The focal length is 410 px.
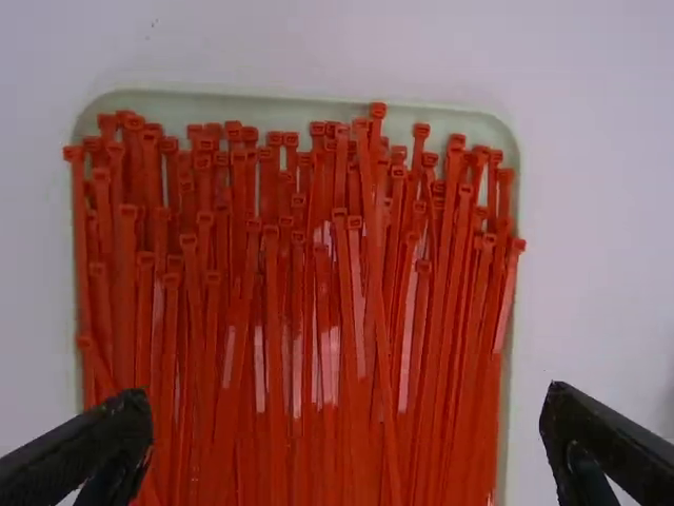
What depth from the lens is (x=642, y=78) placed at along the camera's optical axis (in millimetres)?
279

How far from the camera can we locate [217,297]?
23.7cm

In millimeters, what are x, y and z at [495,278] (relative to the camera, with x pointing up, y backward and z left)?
(-14, -263, -96)

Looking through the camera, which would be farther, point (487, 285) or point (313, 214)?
point (487, 285)

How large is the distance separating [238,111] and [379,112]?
0.083 metres

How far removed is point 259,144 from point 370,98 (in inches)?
2.88

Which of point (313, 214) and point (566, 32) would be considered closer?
point (313, 214)

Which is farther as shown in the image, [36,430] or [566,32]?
[566,32]

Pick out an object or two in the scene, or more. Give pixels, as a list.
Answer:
- cable ties (296, 296)

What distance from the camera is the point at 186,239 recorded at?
231 millimetres

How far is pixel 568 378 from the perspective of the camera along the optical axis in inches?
11.16

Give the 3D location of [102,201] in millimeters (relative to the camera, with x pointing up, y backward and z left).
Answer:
(30, -221, 132)

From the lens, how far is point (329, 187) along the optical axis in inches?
9.76

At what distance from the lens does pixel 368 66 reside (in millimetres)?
252

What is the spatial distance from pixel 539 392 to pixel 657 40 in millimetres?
254

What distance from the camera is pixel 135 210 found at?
8.79 inches

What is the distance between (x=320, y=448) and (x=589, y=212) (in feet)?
0.776

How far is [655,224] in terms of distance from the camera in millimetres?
286
